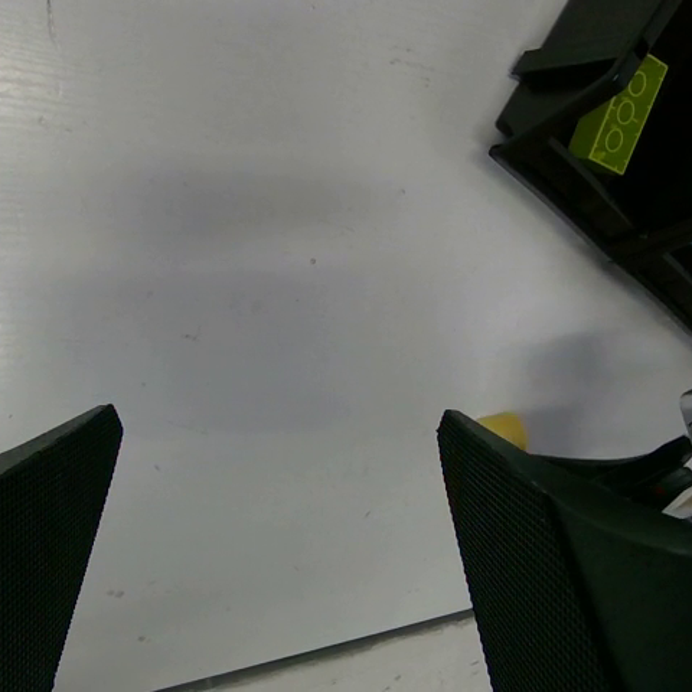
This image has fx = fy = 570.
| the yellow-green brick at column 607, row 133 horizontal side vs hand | right |
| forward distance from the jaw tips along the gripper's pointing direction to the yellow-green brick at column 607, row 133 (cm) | 22.2 |
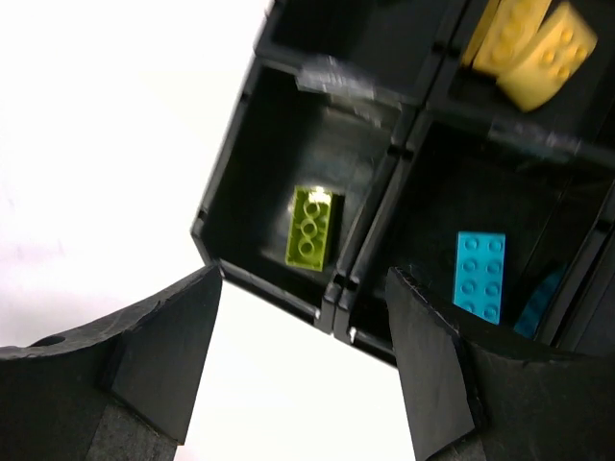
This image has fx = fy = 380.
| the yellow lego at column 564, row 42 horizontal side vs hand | right |
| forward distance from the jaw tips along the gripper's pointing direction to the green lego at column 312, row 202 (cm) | 13.0 |
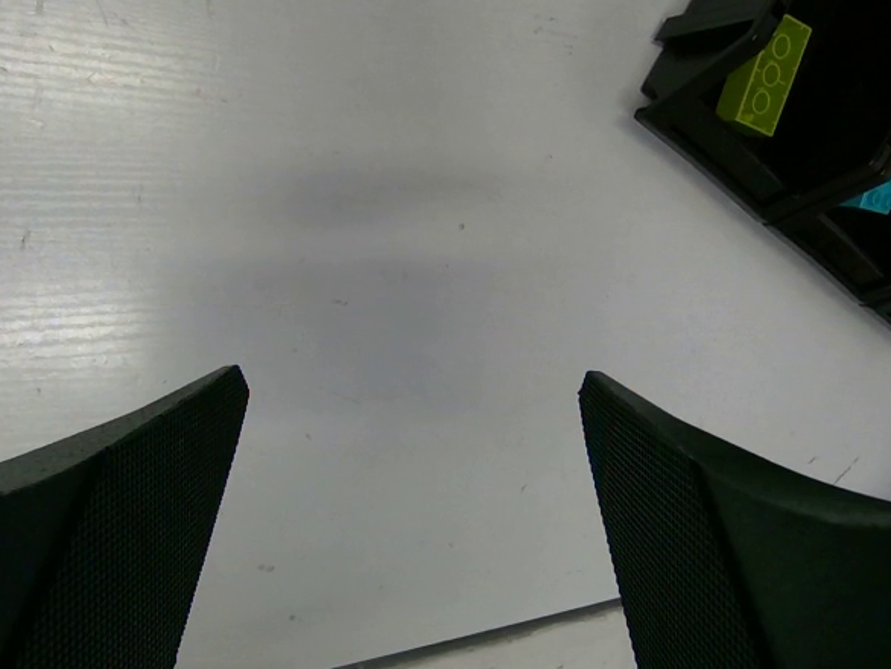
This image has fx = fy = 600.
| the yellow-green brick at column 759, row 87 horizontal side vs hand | right |
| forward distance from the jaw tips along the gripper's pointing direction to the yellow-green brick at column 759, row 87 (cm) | 23.9 |
